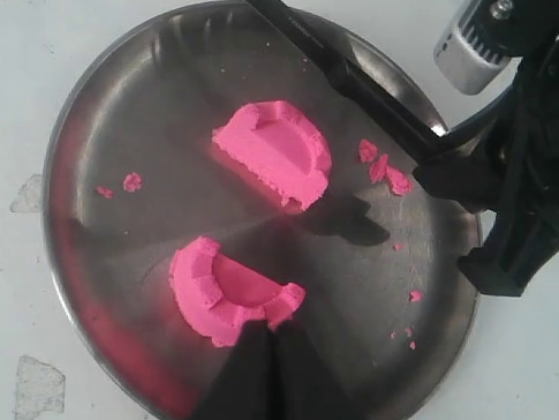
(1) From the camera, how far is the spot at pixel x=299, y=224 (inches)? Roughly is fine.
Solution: 13 in
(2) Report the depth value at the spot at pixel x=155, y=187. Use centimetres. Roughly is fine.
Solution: 31 cm
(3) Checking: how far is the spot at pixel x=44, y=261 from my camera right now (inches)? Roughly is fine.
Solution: 11 in
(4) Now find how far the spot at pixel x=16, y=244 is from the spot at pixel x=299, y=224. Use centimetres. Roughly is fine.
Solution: 15 cm
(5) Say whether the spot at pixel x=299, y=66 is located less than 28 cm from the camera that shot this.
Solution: no
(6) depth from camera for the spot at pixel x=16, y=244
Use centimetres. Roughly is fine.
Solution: 27 cm
